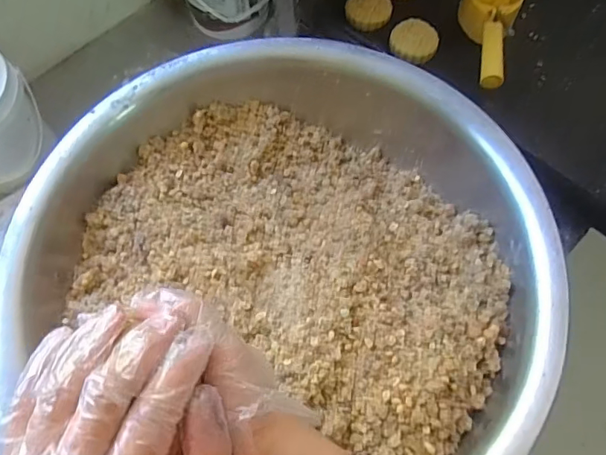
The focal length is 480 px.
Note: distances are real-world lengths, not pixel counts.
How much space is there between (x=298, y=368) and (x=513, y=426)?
198 mm

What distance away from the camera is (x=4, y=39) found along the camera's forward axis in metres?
0.71

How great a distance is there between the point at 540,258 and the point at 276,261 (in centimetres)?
28.1

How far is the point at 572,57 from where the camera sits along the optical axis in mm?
739

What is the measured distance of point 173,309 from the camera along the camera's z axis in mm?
273

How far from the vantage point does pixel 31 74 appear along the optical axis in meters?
0.76

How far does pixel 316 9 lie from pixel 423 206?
0.39 metres

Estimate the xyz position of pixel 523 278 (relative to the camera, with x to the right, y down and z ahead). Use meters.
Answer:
(0.230, 0.053, 0.507)

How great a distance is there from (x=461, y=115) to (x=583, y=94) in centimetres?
28.6

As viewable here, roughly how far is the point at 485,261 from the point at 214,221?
320mm

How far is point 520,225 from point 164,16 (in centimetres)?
71.5

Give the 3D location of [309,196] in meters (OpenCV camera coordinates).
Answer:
(0.009, -0.041, 0.657)

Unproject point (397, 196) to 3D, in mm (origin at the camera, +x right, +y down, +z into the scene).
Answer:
(123, -40, 630)

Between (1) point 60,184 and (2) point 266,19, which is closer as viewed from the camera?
(1) point 60,184

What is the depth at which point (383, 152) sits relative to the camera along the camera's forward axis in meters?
0.67

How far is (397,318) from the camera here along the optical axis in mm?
510

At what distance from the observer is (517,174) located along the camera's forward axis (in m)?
0.52

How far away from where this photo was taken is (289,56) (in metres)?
0.60

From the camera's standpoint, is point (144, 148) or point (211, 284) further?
point (144, 148)

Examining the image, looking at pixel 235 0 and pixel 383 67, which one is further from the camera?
pixel 235 0

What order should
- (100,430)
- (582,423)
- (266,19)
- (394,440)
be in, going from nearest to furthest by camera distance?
(100,430)
(394,440)
(266,19)
(582,423)

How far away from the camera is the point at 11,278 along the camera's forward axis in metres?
0.51

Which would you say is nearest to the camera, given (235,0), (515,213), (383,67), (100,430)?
(100,430)
